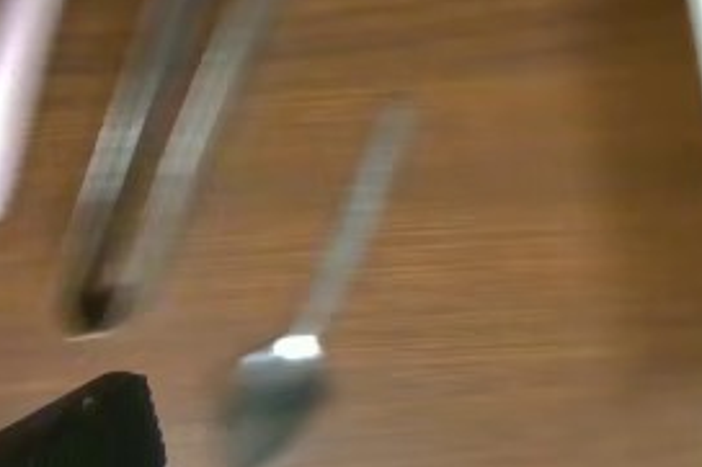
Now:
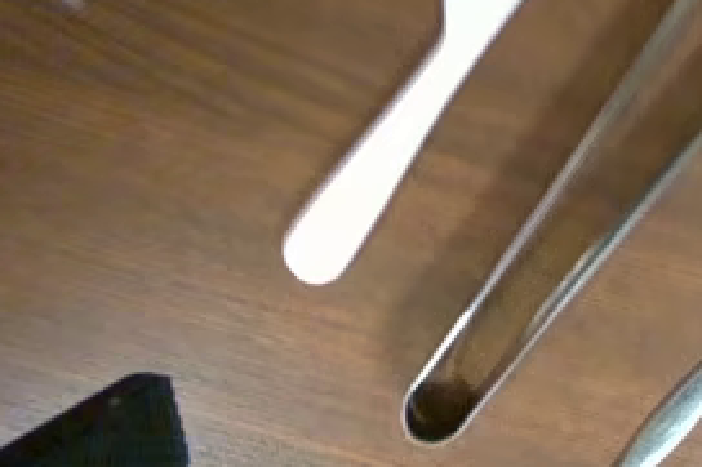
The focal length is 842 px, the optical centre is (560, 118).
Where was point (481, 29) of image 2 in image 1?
out of view
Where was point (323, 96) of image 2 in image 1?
out of view
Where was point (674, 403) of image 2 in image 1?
[334, 231]
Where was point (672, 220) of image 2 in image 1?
[281, 64]
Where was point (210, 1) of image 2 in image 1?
out of view
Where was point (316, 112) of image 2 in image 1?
out of view
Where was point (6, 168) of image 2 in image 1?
out of view
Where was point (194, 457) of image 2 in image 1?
out of view
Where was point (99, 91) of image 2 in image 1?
out of view
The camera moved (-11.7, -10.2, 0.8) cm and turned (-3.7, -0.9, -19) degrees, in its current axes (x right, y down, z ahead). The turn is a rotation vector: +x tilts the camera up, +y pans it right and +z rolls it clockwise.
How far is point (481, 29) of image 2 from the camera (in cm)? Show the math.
In image 1: out of view, so can't triangulate
Depth by eye: about 29.1 cm
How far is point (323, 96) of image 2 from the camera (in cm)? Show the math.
In image 1: out of view, so can't triangulate
Depth by eye: about 29.1 cm
